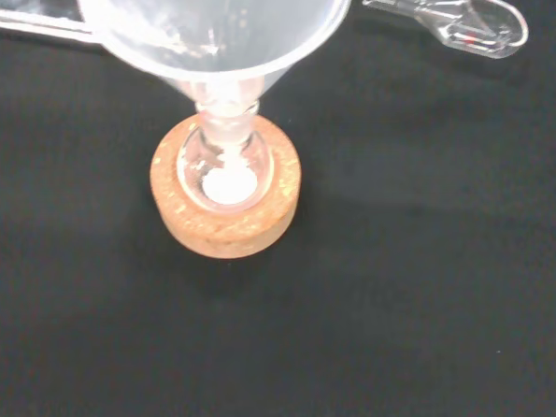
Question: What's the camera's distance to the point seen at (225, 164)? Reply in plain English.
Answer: The point seen at (225, 164) lies at roughly 28.0 centimeters from the camera.

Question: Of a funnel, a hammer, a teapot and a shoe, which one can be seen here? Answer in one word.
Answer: Funnel

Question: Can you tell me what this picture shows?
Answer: A translucent funnel sits in a clear glass neck surrounded by a cork ring on a dark surface, with other clear objects near the top edge.

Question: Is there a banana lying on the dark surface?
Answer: No, there isn't.

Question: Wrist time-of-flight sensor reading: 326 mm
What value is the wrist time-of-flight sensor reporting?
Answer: 326 mm

